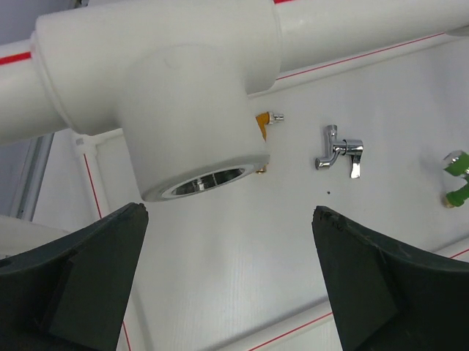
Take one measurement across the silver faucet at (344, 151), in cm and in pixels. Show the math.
Actual size ≈ 6.4 cm
Endpoints: (323, 146), (361, 156)
Apparent size = √((361 − 323)² + (156 − 146)²) = 39 px
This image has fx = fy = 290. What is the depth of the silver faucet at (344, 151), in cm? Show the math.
Depth = focal length × actual size / apparent size = 290 × 6.4 / 39 = 47.6 cm
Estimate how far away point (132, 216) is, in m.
0.13
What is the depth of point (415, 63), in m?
0.57
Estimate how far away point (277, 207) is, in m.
0.47
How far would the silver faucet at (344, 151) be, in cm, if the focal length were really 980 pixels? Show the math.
Depth = focal length × actual size / apparent size = 980 × 6.4 / 39 = 160.8 cm
